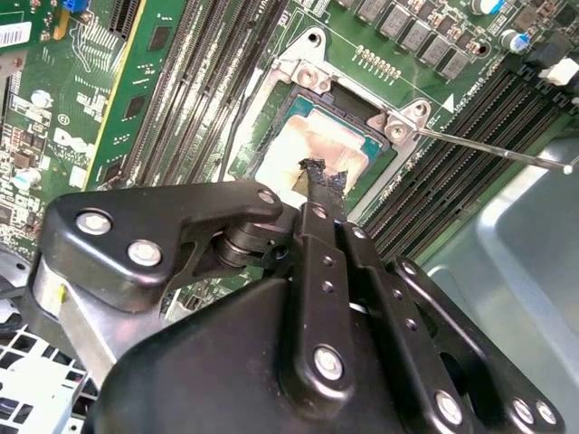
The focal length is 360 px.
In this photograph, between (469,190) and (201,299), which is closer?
(469,190)

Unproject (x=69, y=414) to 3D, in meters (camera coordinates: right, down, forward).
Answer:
(-0.136, 0.124, 0.221)

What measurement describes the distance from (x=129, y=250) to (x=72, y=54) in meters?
0.126

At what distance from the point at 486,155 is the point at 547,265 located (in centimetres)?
5.4

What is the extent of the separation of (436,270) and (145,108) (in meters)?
0.170

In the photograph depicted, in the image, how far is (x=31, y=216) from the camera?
195 mm

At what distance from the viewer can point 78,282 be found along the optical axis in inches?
2.64

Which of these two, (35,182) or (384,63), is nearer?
(384,63)

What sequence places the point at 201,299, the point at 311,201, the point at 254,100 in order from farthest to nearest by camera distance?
the point at 201,299
the point at 254,100
the point at 311,201

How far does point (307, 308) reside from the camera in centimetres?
7.2

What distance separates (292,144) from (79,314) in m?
0.115

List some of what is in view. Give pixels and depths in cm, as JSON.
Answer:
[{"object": "thin locking lever", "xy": [488, 149], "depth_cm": 11.8}, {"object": "cpu", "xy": [303, 146], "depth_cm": 16.1}]

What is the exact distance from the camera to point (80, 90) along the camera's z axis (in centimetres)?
15.8

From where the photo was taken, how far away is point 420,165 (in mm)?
172

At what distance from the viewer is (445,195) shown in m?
0.178

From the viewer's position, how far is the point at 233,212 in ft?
0.327

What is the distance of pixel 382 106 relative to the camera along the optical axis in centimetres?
15.1

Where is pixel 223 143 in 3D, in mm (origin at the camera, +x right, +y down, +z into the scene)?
(-30, -34, 168)
